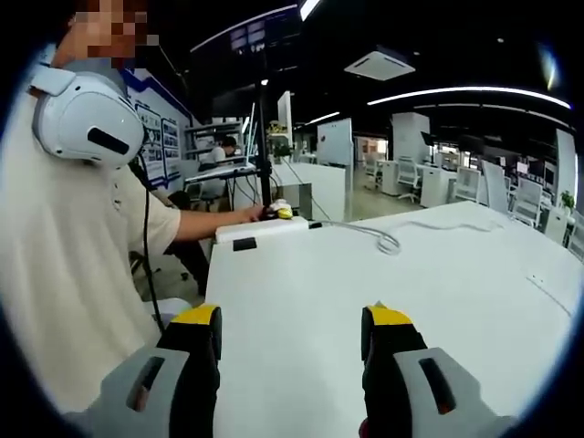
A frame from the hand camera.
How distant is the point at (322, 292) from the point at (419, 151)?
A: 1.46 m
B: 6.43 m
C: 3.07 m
B: 6.43 m
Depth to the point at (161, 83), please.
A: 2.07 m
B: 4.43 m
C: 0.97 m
A: 2.07 m
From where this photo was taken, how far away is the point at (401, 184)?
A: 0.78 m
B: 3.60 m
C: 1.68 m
B: 3.60 m
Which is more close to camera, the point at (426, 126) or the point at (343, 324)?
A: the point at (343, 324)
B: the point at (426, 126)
A: the point at (343, 324)
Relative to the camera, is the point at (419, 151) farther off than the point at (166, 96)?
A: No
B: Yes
B: Yes
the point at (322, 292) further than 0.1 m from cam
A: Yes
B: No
A: Yes
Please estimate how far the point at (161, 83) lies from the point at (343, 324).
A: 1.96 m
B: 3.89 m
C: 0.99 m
B: 3.89 m
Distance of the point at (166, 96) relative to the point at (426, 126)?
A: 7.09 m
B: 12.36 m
A: 7.09 m
